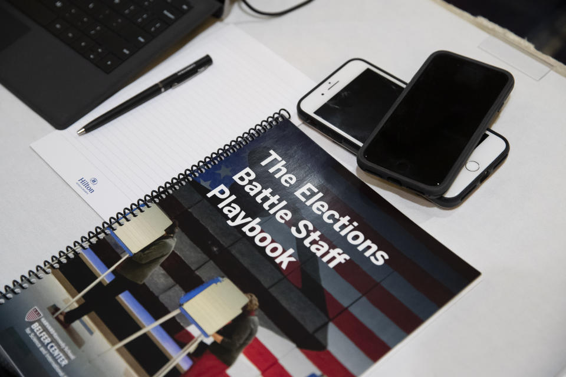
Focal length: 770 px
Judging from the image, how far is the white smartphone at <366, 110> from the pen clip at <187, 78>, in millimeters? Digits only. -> 160
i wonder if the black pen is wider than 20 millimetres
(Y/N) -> N
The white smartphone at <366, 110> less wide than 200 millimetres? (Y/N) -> Y
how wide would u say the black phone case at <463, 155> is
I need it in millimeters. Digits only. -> 70
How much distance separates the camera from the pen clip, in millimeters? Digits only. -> 664
